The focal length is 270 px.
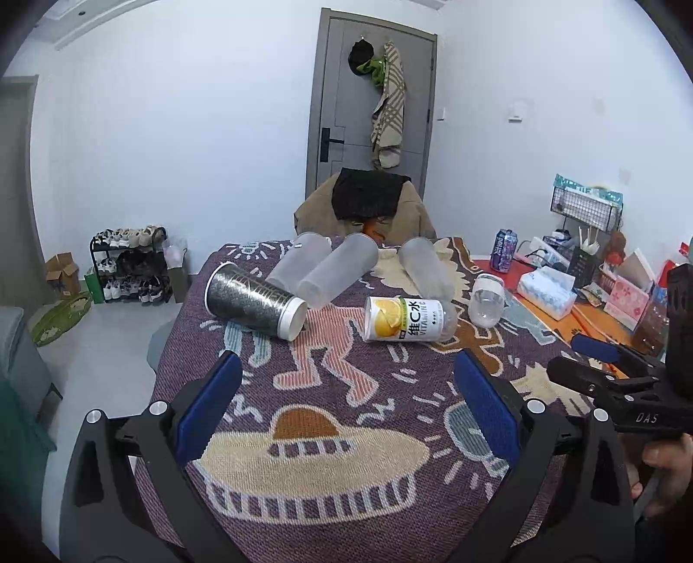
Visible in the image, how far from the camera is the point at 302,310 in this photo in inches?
14.25

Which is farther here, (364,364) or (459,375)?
(364,364)

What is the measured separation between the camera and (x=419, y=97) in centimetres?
156.7

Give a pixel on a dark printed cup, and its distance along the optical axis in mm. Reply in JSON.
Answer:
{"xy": [254, 301], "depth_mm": 337}

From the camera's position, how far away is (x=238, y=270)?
36.6 cm

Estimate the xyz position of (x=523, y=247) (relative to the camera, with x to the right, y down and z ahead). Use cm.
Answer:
(66.7, -11.5, 84.4)

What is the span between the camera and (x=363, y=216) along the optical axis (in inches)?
43.33

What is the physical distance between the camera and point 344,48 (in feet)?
4.232

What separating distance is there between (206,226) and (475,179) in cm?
176.5

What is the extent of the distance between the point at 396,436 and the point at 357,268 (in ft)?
1.085

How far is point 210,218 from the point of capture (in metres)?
1.638

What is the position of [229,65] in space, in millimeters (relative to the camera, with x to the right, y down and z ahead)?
(-754, -1360, 1179)

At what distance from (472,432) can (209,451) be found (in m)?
0.276

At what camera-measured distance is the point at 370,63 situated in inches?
51.86

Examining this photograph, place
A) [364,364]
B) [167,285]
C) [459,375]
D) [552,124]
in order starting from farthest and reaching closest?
[167,285]
[552,124]
[364,364]
[459,375]

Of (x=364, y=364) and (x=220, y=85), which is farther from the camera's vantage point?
(x=220, y=85)

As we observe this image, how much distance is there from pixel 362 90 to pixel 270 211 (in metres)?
1.059

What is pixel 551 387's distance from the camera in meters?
0.282
